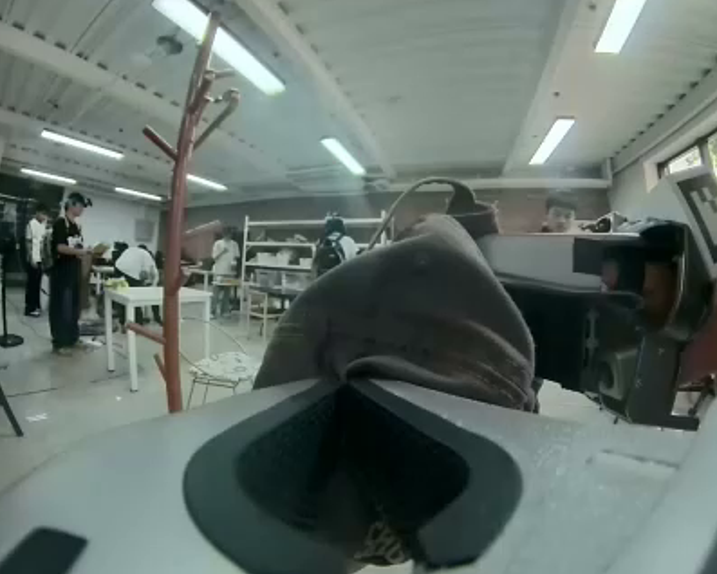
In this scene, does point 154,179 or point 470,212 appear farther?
point 154,179

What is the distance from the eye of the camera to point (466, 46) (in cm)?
163.2

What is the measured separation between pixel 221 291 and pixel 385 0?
5.013 metres

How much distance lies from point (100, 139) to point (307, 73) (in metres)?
4.088

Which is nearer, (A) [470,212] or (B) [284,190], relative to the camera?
(A) [470,212]

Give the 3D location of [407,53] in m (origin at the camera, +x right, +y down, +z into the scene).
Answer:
(0.451, -1.993, 1.803)

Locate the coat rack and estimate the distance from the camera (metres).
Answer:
(179,228), 0.501 metres

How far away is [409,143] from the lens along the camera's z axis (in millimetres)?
3659

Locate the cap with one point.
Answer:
(401, 318)

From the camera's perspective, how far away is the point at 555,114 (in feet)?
7.970

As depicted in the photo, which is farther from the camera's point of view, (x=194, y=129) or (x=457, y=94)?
(x=457, y=94)

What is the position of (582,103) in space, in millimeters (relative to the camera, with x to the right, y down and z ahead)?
(2539, -1902, 2099)

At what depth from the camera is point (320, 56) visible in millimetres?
1871

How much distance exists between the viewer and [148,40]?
1377mm

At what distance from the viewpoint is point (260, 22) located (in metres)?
1.248

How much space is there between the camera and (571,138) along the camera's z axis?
2.882 meters

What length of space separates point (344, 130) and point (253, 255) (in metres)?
3.358

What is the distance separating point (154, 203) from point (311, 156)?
4.344 metres

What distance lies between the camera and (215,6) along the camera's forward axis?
1186 mm
